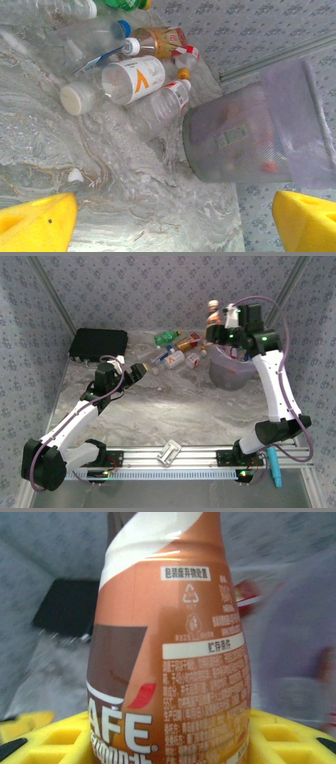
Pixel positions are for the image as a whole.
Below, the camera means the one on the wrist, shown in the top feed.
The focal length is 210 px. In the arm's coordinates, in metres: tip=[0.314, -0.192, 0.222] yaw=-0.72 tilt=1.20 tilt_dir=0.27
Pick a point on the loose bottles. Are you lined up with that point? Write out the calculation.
Loose bottles: pixel (131, 79)
Spot straight below the gripper: (6, 214)
Offset right in the picture ≈ 0.080 m
Offset up in the picture ≈ 0.185 m
Picture right, in the arm's axes = (cos(yaw), sin(yaw)) = (cos(-0.72), sin(-0.72)) = (0.752, -0.659)
Picture up, in the arm's axes = (-sin(yaw), cos(yaw)) = (0.659, 0.752)
Move = offset right × picture right + offset up × picture up = 0.080 × (0.752, -0.659) + 0.185 × (0.659, 0.752) = (0.182, 0.086) m
New position = tip + move = (0.314, -0.192) + (0.182, 0.086) = (0.496, -0.106) m
Distance to move = √(0.182² + 0.086²) = 0.201 m
Lined up (within 0.02 m)? 0.201 ≥ 0.02, so no
